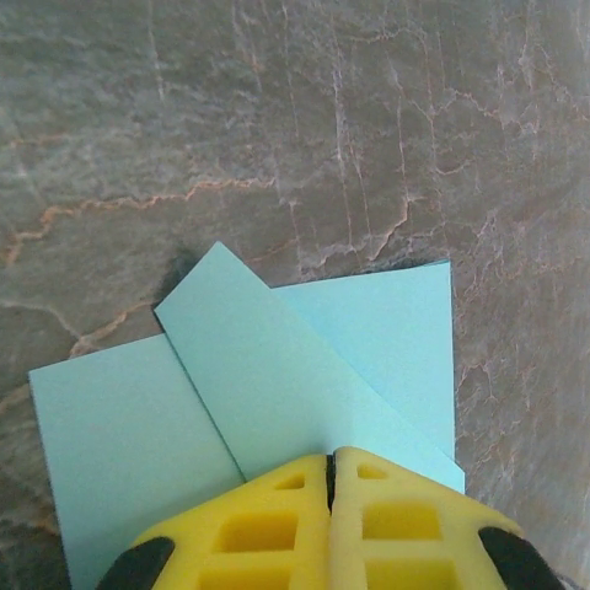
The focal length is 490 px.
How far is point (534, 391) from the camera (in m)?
0.197
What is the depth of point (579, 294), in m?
0.235
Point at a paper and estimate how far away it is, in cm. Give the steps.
Pixel: (284, 400)
Opposite edges: (242, 470), (344, 362)
Apparent size = √((344 − 242)² + (470 − 362)²) = 149 px
True size ≈ 2.7 cm
Distance from the camera = focal length × true size / apparent size = 490 × 2.7 / 149 = 8.9 cm
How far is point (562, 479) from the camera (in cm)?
24.5
